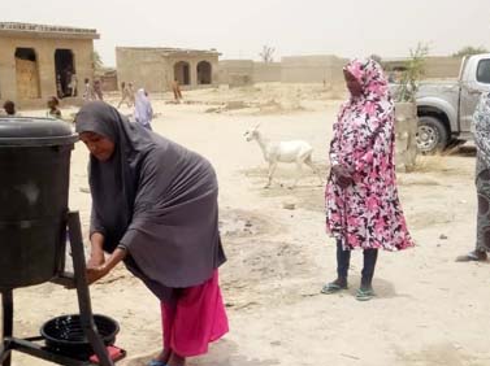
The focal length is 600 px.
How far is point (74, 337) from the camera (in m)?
2.922
